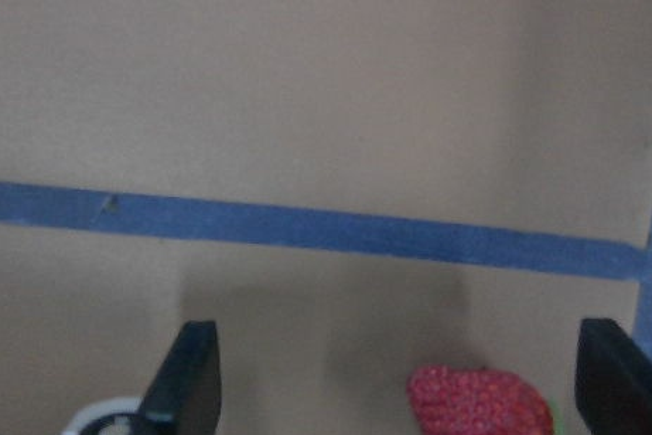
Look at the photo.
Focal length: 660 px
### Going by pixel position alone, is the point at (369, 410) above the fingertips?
No.

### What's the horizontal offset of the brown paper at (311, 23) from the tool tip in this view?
Left: 0.8 inches.

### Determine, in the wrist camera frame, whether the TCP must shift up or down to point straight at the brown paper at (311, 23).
Up.

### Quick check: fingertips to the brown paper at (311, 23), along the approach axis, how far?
0.4 inches.

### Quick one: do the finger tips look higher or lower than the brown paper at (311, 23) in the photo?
Lower.

